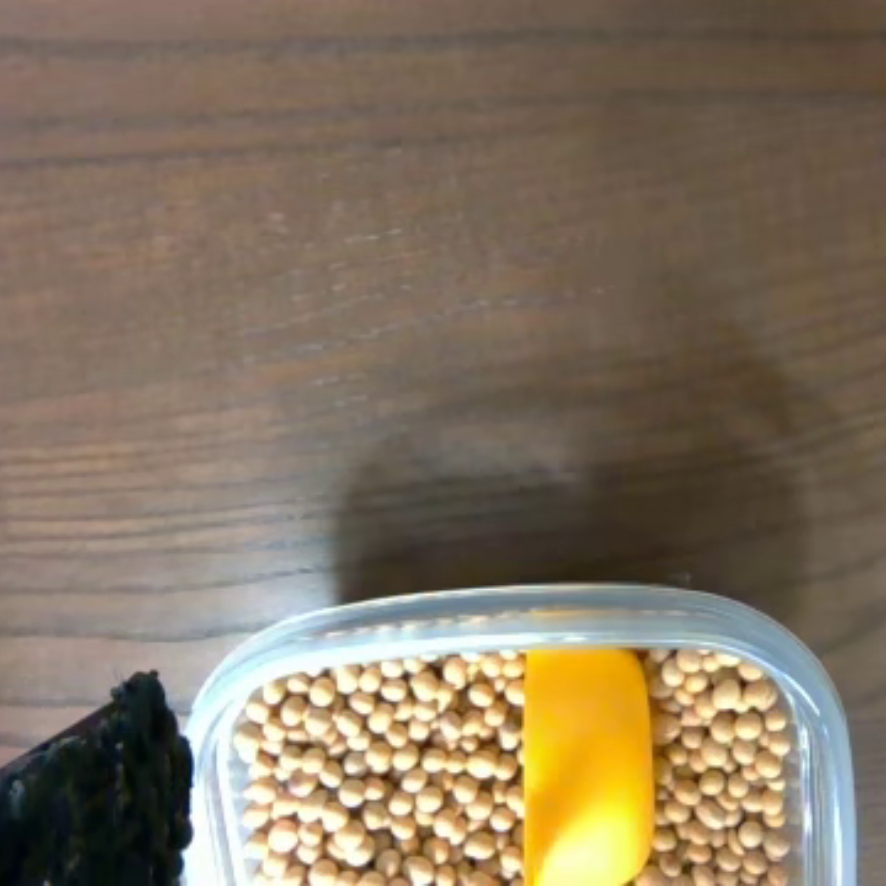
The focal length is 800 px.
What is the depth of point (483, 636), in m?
0.18
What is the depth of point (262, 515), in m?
0.25
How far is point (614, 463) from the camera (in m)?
0.25
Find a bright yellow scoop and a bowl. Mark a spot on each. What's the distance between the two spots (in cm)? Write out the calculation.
Bright yellow scoop: at (589, 714), depth ≈ 18.8 cm
Bowl: at (540, 616), depth ≈ 18.4 cm
Difference in the image plane ≈ 2.7 cm
Depth difference = 18.8 - 18.4 = 0.4 cm
Total distance = sqrt(difference in the image plane^2 + depth difference^2) = sqrt(2.7^2 + 0.4^2) = 2.7 cm
